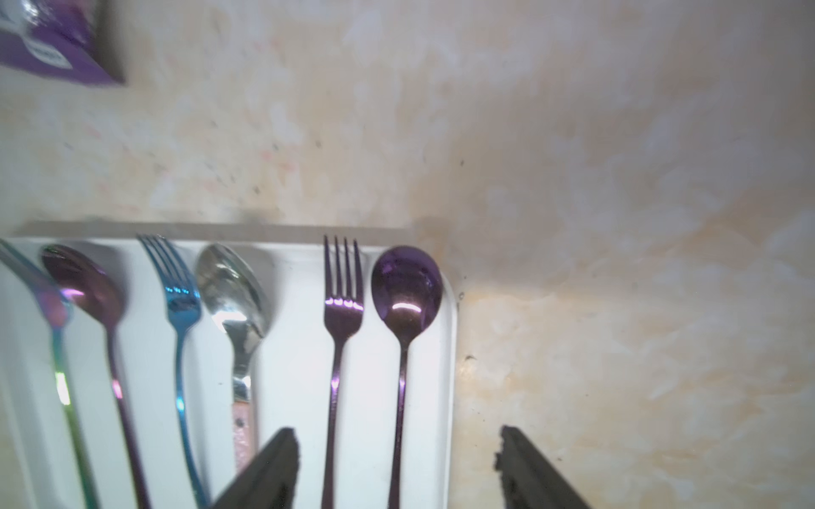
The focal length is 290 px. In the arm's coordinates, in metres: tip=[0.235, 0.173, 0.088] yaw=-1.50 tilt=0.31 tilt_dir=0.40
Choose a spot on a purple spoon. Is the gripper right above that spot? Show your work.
Purple spoon: at (406, 287)
Where the gripper would land: (416, 341)
Offset right in the picture ≈ -0.006 m
Offset up in the picture ≈ 0.029 m
Picture right, in the arm's axes = (cos(yaw), sin(yaw)) = (cos(-1.50), sin(-1.50)) = (0.071, -0.997)
Picture up, in the arm's axes = (-sin(yaw), cos(yaw)) = (0.997, 0.071)
Move = offset right · picture right + offset up · picture up = -0.006 · (0.071, -0.997) + 0.029 · (0.997, 0.071) = (0.028, 0.008) m
Target = tip + move = (0.235, 0.173) + (0.028, 0.008) = (0.263, 0.181) m
Distance to move = √(0.028² + 0.008²) = 0.029 m
Lined up (within 0.02 m)? 0.029 ≥ 0.02, so no
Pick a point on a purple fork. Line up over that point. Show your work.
Purple fork: at (342, 308)
Where the gripper would land: (416, 341)
Offset right in the picture ≈ -0.044 m
Offset up in the picture ≈ 0.012 m
Picture right, in the arm's axes = (cos(yaw), sin(yaw)) = (cos(-1.50), sin(-1.50)) = (0.071, -0.997)
Picture up, in the arm's axes = (-sin(yaw), cos(yaw)) = (0.997, 0.071)
Move = offset right · picture right + offset up · picture up = -0.044 · (0.071, -0.997) + 0.012 · (0.997, 0.071) = (0.009, 0.045) m
Target = tip + move = (0.235, 0.173) + (0.009, 0.045) = (0.244, 0.218) m
Distance to move = √(0.009² + 0.045²) = 0.046 m
Lined up before the move (within 0.02 m)? 0.046 ≥ 0.02, so no
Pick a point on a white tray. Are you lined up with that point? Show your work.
White tray: at (291, 353)
Where the gripper would land: (416, 341)
Offset right in the picture ≈ -0.079 m
Offset up in the picture ≈ -0.017 m
Picture right, in the arm's axes = (cos(yaw), sin(yaw)) = (cos(-1.50), sin(-1.50)) = (0.071, -0.997)
Picture up, in the arm's axes = (-sin(yaw), cos(yaw)) = (0.997, 0.071)
Move = offset right · picture right + offset up · picture up = -0.079 · (0.071, -0.997) + (-0.017) · (0.997, 0.071) = (-0.023, 0.078) m
Target = tip + move = (0.235, 0.173) + (-0.023, 0.078) = (0.212, 0.251) m
Distance to move = √((-0.023)² + 0.078²) = 0.081 m
Lined up (within 0.02 m)? 0.081 ≥ 0.02, so no
